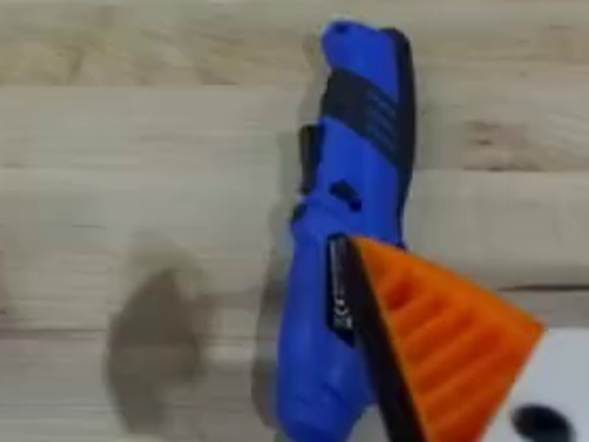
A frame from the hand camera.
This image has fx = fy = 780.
How far away does the spot at pixel (x=349, y=83) sit from the point where this was shot, in cm?
38.5 centimetres

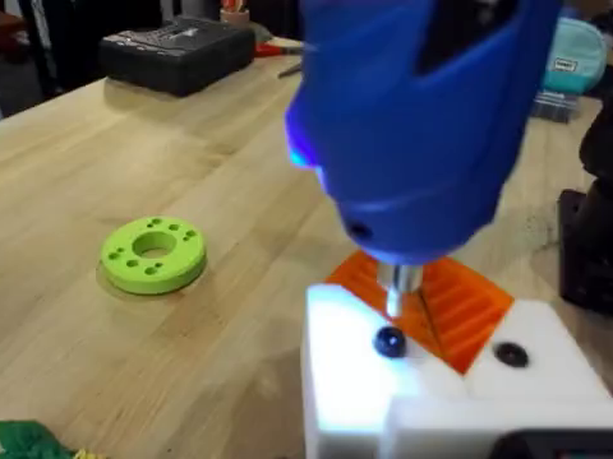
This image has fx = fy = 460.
How far away does the green vegetable at pixel (x=28, y=439) sit from the point where this was shot, in cm?
25.2 centimetres

